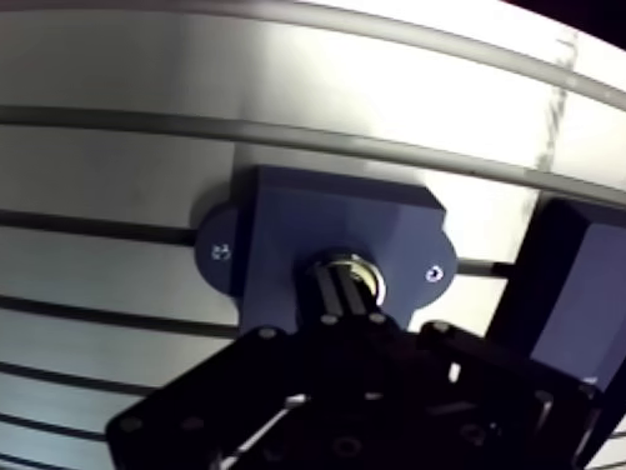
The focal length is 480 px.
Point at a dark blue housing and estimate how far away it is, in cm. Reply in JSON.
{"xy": [345, 231], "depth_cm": 18.0}
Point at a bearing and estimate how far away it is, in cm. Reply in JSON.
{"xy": [359, 266], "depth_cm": 17.9}
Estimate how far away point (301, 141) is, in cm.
19.3
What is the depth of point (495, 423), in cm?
10.4
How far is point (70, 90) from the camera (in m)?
0.18
